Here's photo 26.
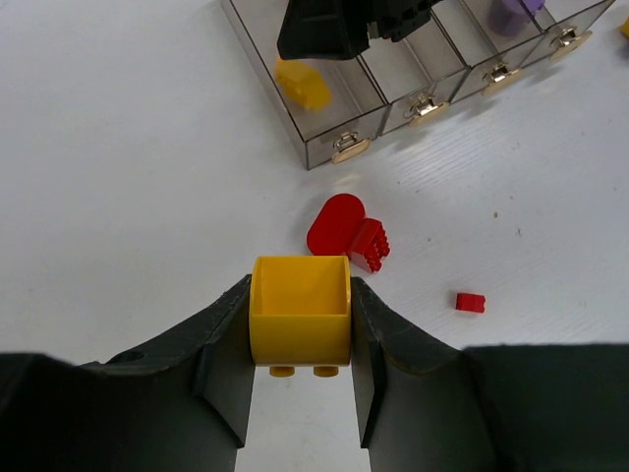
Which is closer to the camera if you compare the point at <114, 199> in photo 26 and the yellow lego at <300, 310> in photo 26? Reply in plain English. It looks like the yellow lego at <300, 310> in photo 26 is nearer.
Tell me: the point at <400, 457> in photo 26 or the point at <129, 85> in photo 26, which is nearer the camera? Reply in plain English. Should be the point at <400, 457> in photo 26.
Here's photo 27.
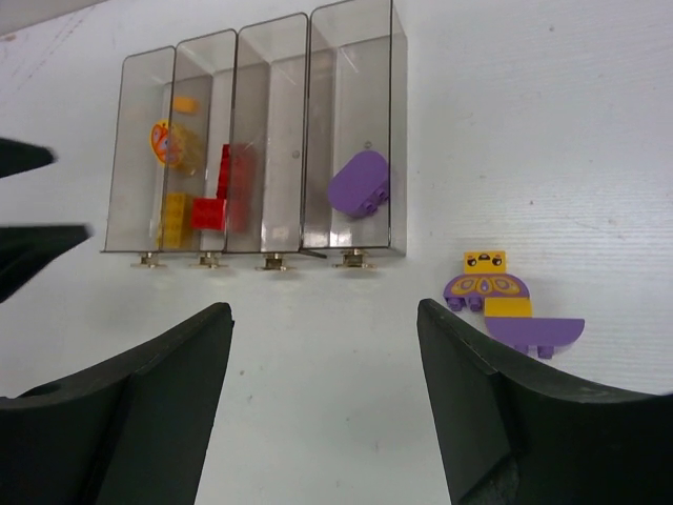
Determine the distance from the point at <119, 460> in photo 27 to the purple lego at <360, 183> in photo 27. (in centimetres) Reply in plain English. Estimated: 32.1 cm.
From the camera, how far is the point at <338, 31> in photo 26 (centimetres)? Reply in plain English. 23.4 cm or so.
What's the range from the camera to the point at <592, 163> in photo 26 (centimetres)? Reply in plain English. About 38.1 cm.
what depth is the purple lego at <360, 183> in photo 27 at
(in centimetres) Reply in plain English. 37.2 cm.
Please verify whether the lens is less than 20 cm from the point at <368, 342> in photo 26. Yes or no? Yes.
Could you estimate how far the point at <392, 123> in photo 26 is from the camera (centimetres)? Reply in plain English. Around 36.5 cm.
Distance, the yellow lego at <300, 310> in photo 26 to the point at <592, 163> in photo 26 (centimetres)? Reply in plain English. roughly 39.1 cm
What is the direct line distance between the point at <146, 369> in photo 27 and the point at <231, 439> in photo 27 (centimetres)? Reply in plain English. approx 39.2 cm
